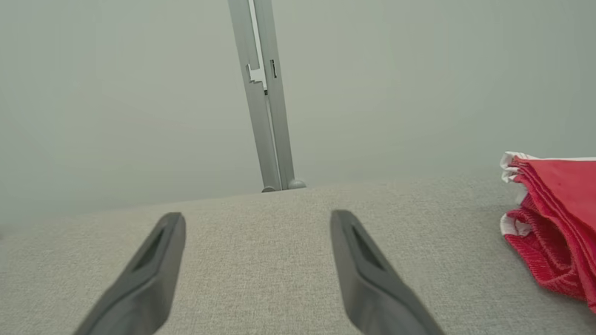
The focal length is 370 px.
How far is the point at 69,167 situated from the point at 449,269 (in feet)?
2.397

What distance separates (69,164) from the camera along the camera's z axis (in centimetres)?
70.8

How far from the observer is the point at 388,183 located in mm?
459

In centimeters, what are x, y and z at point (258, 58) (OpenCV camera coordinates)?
(-7.1, -19.0, 64.4)

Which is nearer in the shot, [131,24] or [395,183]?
[395,183]

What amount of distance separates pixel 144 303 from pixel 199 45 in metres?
0.630

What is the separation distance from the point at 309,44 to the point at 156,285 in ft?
2.004

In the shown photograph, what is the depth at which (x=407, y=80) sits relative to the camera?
2.158 ft

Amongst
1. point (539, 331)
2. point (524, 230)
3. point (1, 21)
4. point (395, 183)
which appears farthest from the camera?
point (1, 21)

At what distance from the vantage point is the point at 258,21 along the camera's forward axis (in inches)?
24.81

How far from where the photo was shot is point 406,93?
66.4 centimetres

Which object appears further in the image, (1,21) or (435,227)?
(1,21)

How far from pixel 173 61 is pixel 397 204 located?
18.42 inches

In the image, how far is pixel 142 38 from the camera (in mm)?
633

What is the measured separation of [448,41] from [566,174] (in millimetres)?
381

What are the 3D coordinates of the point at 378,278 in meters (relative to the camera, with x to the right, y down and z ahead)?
(0.018, 0.026, 0.086)

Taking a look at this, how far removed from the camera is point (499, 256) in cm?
31.6

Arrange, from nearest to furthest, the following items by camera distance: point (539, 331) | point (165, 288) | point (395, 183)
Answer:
point (165, 288) → point (539, 331) → point (395, 183)

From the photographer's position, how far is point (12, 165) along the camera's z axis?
71.1 centimetres

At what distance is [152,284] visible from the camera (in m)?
0.077

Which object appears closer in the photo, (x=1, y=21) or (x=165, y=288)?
(x=165, y=288)

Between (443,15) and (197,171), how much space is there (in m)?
0.498

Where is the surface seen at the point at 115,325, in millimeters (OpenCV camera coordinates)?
(-35, 31, 65)
